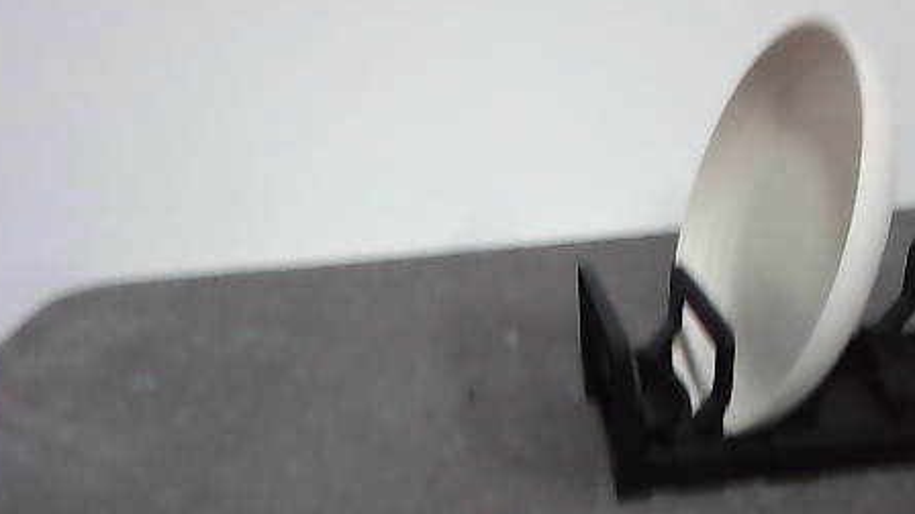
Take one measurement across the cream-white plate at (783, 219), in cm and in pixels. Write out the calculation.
Real size ≈ 18.2 cm
Opposite edges: (728, 433), (840, 32)
Size in the image = √((840 − 728)² + (433 − 32)²) = 416 px
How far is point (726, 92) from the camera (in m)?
0.754
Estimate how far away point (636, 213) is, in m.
0.789
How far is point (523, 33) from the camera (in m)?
0.721
